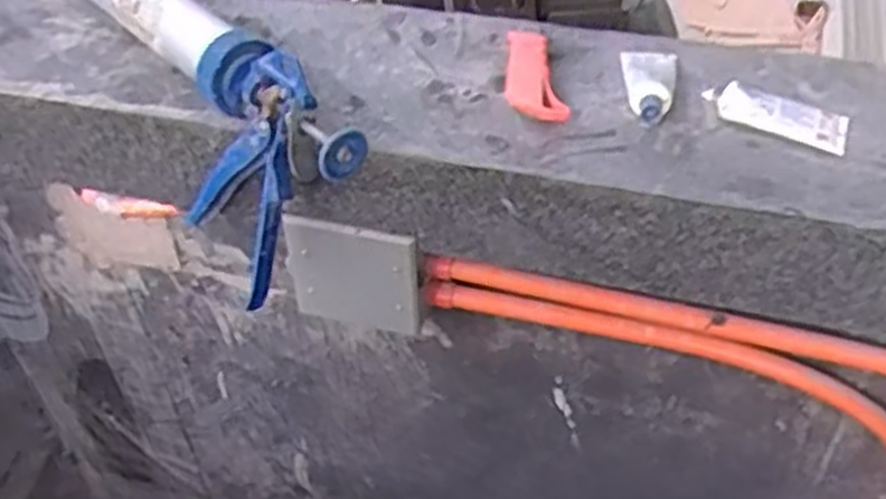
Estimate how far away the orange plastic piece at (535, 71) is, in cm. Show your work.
Opposite edges: (514, 30), (544, 121)
True span ≈ 7.8 cm
Span in pixels = sqrt((544 - 514)^2 + (121 - 30)^2) = 96 px
Focal length ≈ 890 px
Distance from the camera = focal length * true span / span in pixels = 890 * 7.8 / 96 = 72.3 cm
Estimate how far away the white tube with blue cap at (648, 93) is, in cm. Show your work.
Opposite edges: (648, 52), (648, 126)
True span ≈ 5.9 cm
Span in pixels = 126 - 52 = 74 px
Distance from the camera = focal length * true span / span in pixels = 890 * 5.9 / 74 = 71.0 cm
